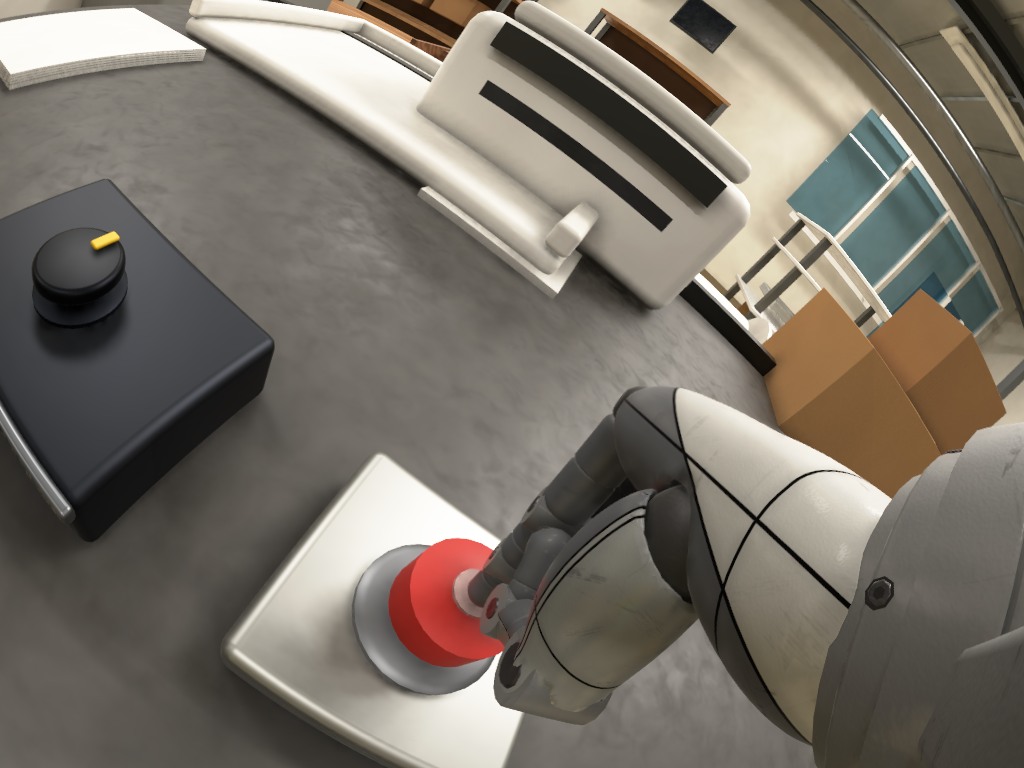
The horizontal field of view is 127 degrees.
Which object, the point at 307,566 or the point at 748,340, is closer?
the point at 307,566

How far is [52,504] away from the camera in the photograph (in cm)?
11.5

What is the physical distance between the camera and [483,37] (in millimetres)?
618

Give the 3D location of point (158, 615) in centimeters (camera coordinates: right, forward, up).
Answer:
(-17.7, 16.2, -11.6)

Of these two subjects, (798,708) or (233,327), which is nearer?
(798,708)

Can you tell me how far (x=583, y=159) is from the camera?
2.256ft

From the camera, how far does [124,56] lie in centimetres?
38.2

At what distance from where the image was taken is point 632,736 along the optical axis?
0.26 meters

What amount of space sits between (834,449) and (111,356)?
1.19 meters

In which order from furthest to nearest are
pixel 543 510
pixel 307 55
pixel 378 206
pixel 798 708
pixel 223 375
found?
pixel 307 55 → pixel 378 206 → pixel 223 375 → pixel 543 510 → pixel 798 708

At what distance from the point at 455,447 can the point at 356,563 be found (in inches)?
6.18

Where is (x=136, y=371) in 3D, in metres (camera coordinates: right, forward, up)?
(-0.191, 0.181, 0.006)

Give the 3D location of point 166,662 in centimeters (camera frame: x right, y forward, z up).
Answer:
(-16.8, 15.0, -13.5)

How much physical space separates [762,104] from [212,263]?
6.37m

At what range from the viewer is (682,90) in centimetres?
334.2

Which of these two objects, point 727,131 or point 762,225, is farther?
point 762,225

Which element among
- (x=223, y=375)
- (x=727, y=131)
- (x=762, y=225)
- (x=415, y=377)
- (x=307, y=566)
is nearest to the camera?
(x=307, y=566)

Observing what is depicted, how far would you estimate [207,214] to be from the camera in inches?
13.63

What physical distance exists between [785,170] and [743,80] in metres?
1.28

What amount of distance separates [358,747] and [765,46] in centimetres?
667.9

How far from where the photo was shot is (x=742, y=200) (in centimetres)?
65.1

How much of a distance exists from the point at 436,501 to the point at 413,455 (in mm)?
75

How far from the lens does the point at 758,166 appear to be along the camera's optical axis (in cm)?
490.9
